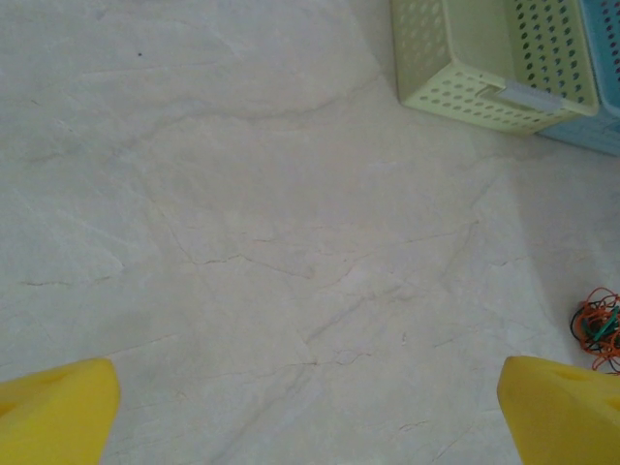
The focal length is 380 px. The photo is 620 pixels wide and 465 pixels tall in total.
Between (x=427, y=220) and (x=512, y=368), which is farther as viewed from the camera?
(x=427, y=220)

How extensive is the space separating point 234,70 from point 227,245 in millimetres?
153

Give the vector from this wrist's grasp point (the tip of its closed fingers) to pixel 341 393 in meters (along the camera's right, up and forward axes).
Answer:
(0.029, -0.091, 0.207)

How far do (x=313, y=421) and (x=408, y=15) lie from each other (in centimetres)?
38.3

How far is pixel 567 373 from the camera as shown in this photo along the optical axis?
0.079 meters

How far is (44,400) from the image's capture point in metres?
0.070

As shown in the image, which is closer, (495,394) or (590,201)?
(495,394)

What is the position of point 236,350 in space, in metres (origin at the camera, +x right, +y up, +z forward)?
(-0.049, -0.084, 0.275)

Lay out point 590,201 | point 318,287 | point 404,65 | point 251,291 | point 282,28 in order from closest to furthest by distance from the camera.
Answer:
point 251,291, point 318,287, point 282,28, point 404,65, point 590,201

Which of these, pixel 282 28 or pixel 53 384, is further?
pixel 282 28

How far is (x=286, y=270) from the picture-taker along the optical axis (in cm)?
30.4

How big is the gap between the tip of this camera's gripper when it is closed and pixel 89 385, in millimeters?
49

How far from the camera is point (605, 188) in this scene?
0.524m

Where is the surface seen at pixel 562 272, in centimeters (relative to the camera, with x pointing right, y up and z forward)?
(30.5, -4.6, 44.5)

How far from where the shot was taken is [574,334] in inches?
16.88

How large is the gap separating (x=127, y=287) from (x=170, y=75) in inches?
6.62

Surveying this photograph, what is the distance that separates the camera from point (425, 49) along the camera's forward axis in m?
0.348

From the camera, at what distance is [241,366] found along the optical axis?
0.274 meters

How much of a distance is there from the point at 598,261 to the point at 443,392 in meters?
0.306

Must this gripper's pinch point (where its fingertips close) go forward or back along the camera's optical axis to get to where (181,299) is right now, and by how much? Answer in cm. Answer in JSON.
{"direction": "forward", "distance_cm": 17.4}

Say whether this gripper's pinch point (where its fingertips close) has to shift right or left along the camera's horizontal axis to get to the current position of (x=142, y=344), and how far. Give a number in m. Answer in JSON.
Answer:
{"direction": "left", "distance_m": 0.108}

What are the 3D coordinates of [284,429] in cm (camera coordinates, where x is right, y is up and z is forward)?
(-1.5, -14.3, 27.6)

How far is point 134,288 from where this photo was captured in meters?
0.256

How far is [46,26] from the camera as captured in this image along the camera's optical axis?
26.9cm

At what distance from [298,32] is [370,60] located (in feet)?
0.265

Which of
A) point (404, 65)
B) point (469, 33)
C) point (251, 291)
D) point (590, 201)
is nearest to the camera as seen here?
point (251, 291)

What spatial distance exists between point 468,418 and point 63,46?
0.449 m
